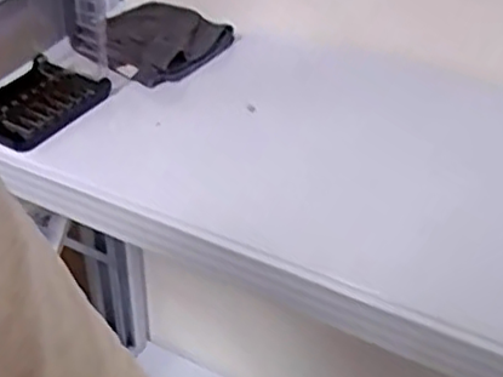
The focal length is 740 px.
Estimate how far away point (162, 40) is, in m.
0.980
